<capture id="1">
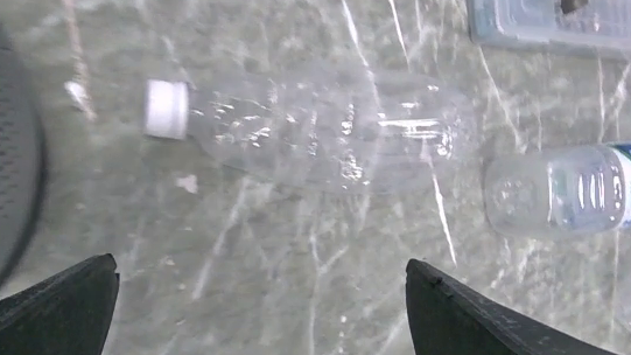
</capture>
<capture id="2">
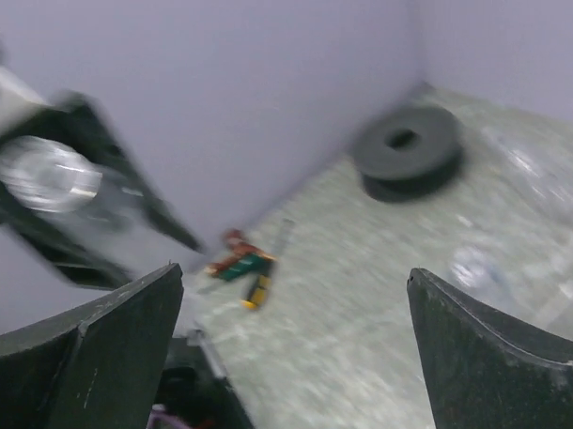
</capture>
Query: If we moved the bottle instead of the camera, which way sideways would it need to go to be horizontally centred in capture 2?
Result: right
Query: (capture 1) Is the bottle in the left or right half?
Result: right
